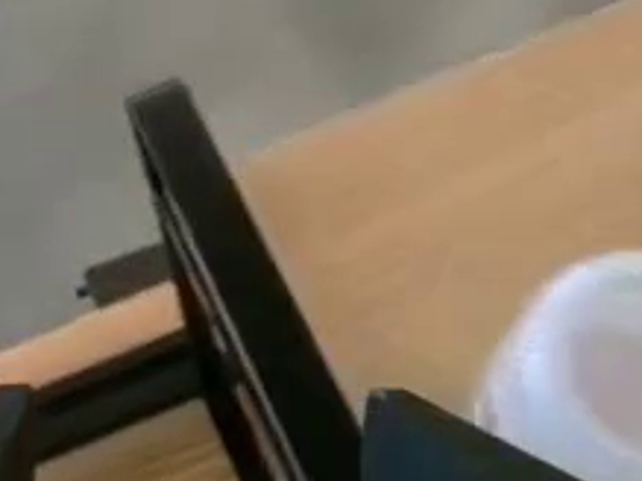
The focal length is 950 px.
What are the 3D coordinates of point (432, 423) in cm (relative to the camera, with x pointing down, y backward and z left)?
(1.8, -9.7, -1.0)

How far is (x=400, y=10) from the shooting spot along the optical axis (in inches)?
56.37

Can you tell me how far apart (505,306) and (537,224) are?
19 mm

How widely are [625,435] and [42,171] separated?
126.7 centimetres

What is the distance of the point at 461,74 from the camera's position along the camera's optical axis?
0.211 m

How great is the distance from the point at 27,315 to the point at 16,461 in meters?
1.176

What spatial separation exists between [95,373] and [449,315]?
0.167 m

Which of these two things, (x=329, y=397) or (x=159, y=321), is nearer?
(x=329, y=397)

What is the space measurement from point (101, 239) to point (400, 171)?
1102 mm

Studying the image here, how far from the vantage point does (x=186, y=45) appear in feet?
4.612

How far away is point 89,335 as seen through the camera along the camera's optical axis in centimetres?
32.5

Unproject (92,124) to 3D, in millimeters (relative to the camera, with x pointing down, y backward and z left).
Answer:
(-168, -1343, 330)

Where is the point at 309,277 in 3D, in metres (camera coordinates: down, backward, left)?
(0.007, -0.189, 0.003)

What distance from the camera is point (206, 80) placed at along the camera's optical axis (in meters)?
1.376

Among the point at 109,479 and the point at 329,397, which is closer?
the point at 329,397

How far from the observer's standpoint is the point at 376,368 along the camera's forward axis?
18.0cm

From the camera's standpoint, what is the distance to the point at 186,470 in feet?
1.028

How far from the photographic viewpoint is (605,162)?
0.200m

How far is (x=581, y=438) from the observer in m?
0.117

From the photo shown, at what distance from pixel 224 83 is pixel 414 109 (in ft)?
3.920
